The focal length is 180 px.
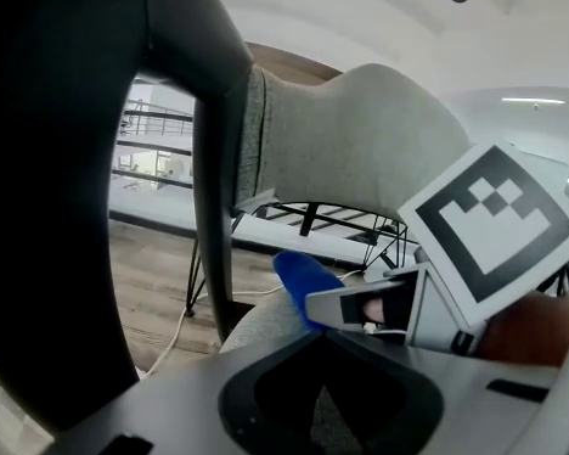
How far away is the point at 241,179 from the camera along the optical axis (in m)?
0.136

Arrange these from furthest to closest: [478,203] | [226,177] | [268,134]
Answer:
[268,134] → [226,177] → [478,203]

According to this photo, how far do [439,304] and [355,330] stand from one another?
61mm

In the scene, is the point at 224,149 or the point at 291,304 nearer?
the point at 224,149

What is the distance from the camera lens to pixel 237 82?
81 millimetres

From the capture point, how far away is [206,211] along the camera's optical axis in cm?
11.2

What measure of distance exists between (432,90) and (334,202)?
351.5cm

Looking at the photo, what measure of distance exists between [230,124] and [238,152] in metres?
0.028

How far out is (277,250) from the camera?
3.293 feet

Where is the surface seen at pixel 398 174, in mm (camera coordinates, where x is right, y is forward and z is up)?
(188, 270, 94)

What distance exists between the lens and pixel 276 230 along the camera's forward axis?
44.14 inches

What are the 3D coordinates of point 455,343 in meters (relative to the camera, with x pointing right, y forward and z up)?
(0.066, 0.045, -0.046)

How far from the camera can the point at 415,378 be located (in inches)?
1.63

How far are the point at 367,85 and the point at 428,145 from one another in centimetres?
14.9

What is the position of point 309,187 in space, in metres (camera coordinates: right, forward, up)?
(0.030, 0.226, 0.050)

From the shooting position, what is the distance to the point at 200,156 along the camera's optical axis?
92 millimetres

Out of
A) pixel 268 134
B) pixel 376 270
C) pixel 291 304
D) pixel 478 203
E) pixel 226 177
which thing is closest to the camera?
pixel 478 203

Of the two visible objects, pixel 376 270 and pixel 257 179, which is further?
pixel 376 270

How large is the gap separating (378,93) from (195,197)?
28.8 cm

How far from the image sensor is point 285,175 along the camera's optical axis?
0.185m

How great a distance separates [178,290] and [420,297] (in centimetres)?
79.3

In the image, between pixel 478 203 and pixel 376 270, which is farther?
pixel 376 270

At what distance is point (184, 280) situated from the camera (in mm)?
716
